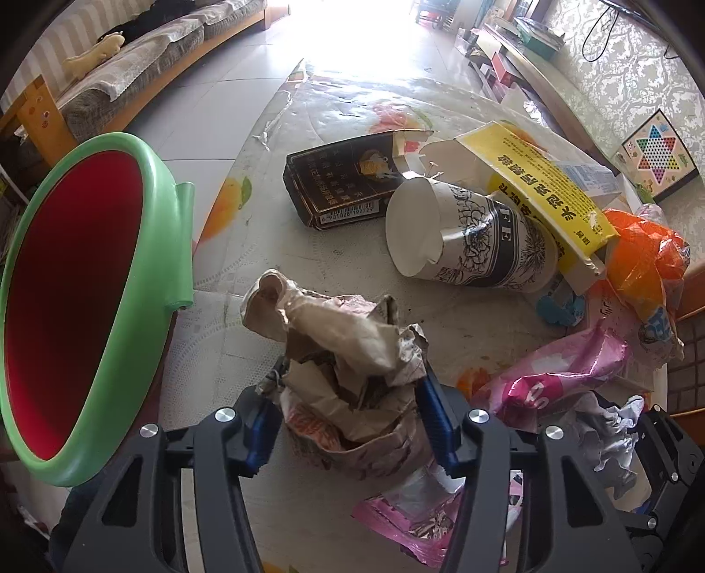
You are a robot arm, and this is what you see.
Checking: how far is the point at (244, 295) from my camera right now? (in inches) 5 inches
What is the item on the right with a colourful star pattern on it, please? A Chinese checkers board.
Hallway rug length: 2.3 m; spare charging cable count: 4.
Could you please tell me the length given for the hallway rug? The hallway rug's length is given as 2.3 m.
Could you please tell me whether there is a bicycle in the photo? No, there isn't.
The black-and-white flowered cup at pixel (476, 238) from the green bin at pixel (146, 282), distance? (in inches) 6 inches
what depth is the green bin at pixel (146, 282) at
(in inches) 3 inches
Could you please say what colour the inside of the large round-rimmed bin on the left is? The inside of the bin is red.
Depth of the point at (150, 129) from the viewer? (in inches) 28 inches
